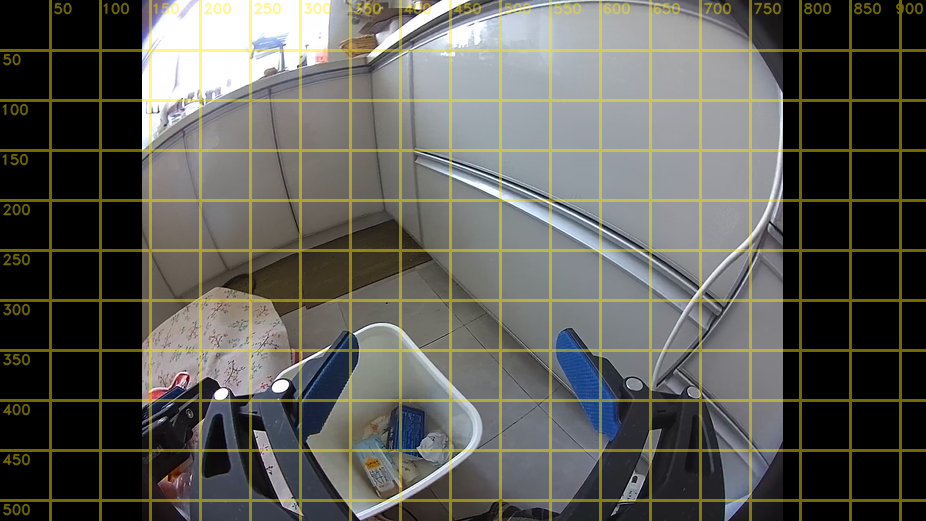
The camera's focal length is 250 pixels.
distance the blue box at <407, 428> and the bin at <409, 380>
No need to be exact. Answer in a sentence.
The distance is about 106 millimeters.
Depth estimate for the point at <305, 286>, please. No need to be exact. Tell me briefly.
About 781 millimeters.
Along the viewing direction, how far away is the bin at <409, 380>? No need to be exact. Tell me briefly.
Approximately 387 millimeters.
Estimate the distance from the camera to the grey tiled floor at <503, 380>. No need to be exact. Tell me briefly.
Estimated at 521 millimeters.
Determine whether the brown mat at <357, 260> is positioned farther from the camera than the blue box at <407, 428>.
Yes
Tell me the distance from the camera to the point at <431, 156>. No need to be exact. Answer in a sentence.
That's 544 millimeters.
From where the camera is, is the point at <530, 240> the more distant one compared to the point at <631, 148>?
Yes
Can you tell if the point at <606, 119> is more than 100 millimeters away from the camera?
Yes
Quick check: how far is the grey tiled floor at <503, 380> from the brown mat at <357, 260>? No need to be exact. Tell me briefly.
Straight line: 678 millimeters.
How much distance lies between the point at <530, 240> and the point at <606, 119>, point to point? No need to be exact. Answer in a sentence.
The distance is about 222 millimeters.
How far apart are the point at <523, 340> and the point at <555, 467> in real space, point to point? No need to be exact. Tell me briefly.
Somewhere around 295 millimeters.
